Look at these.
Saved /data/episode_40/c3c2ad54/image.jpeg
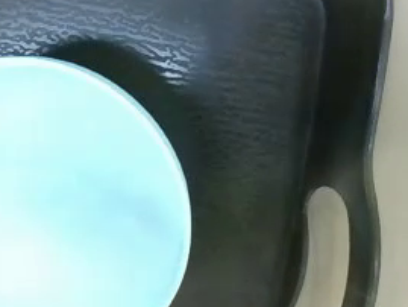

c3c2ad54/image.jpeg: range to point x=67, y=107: 0.169 meters.
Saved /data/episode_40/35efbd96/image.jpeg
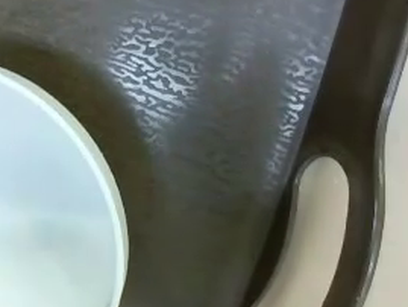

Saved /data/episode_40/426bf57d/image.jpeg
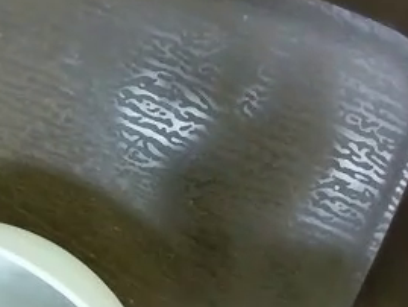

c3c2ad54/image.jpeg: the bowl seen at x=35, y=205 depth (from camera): 0.180 meters.
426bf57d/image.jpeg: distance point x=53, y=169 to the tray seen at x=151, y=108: 0.037 meters.
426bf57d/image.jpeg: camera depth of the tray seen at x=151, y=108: 0.163 meters.
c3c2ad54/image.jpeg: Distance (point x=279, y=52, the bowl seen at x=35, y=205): 0.110 meters.
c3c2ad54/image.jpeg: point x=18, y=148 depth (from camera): 0.175 meters.
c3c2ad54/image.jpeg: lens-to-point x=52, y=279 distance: 0.186 meters.
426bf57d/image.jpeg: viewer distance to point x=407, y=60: 0.156 meters.
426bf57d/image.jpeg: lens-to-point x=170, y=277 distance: 0.174 meters.
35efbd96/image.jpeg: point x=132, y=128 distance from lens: 0.199 meters.
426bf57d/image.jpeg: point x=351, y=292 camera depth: 0.171 meters.
